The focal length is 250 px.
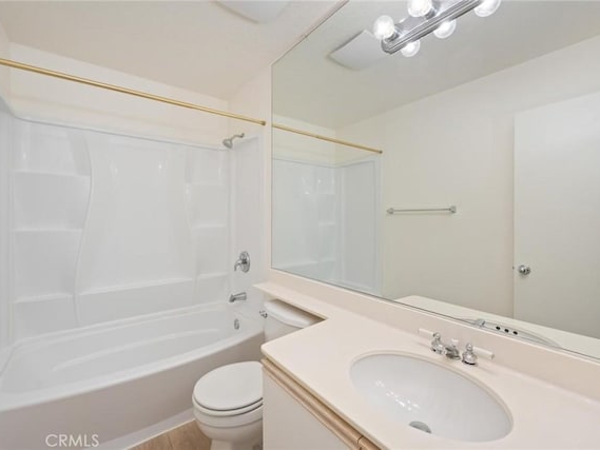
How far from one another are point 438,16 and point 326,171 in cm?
83

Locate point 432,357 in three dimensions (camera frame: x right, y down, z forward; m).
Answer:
(0.41, 0.42, 0.80)

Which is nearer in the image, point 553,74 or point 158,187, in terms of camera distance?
point 553,74

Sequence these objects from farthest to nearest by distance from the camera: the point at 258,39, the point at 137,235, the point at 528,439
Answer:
the point at 137,235, the point at 258,39, the point at 528,439

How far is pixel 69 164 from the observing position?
67.0 inches

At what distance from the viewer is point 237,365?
1379mm

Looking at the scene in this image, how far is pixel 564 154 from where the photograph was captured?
2.46 ft

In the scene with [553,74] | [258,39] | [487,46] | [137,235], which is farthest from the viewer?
[137,235]

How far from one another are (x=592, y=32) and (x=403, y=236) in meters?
0.80

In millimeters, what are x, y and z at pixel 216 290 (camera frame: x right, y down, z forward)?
(-783, 611, 2293)

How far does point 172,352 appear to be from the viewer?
1.92 metres

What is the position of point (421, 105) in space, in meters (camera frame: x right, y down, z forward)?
(0.51, -0.51, 1.08)

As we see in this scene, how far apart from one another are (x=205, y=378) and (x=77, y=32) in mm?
2126

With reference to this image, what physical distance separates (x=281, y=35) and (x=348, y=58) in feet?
1.51

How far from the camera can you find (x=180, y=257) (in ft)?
7.00

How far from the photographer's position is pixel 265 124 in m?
1.83

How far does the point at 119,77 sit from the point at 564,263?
2.76m

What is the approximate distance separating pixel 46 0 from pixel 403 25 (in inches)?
68.9

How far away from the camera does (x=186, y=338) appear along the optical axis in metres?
2.02

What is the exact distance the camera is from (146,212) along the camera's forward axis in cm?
198

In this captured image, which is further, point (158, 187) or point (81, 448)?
point (158, 187)

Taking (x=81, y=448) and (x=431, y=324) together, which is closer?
(x=431, y=324)

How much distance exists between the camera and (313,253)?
161cm
